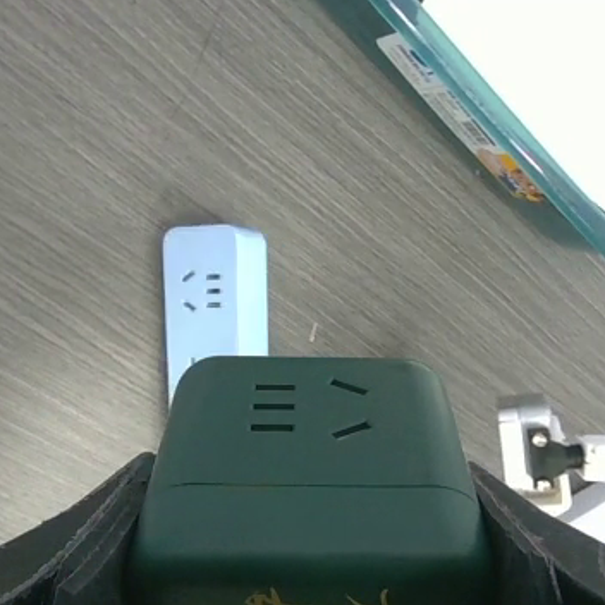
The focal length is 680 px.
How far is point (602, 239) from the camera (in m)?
0.350
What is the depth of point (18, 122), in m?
0.299
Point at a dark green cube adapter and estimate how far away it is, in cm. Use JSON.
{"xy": [313, 561], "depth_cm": 9.7}
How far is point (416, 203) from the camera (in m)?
0.394
